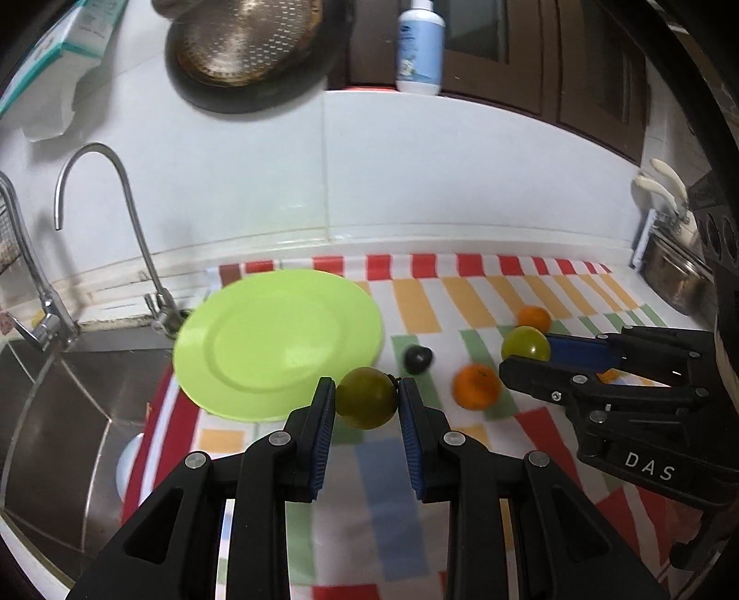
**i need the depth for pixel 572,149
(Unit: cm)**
32.0

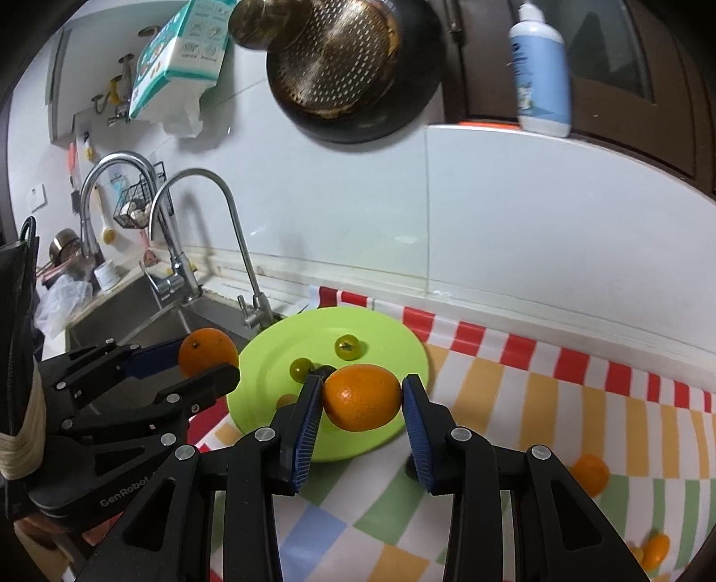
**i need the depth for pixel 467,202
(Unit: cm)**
26.2

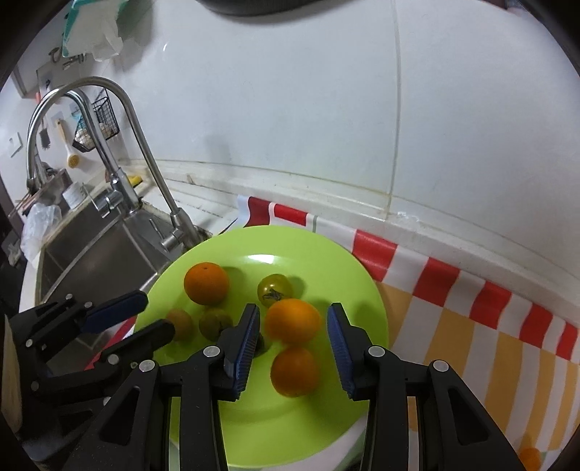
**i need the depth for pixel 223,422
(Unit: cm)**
11.6

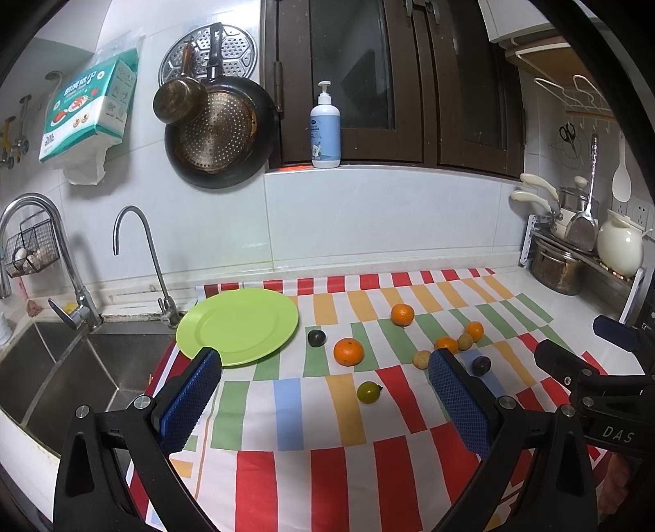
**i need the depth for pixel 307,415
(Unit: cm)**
26.7

